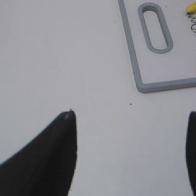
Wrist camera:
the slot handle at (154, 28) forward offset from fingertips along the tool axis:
0.353 metres
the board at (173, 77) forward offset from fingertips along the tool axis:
0.269 metres
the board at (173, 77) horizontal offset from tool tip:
Right 0.061 metres
